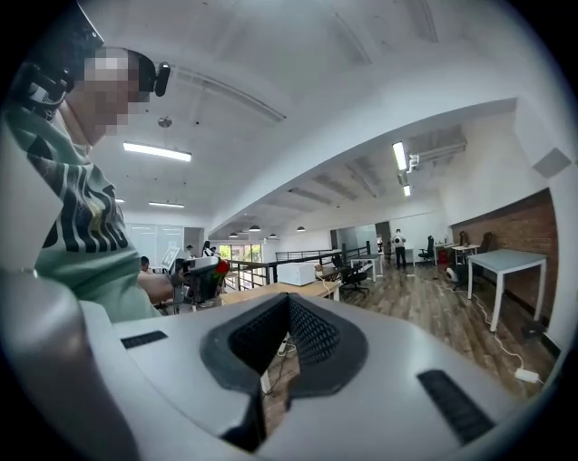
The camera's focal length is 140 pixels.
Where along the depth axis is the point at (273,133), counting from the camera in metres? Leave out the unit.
2.20
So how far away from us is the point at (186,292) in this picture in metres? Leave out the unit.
0.27
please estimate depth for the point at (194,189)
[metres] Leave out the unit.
4.68
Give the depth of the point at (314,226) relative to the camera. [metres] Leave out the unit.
8.28
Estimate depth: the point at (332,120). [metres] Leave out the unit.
1.32
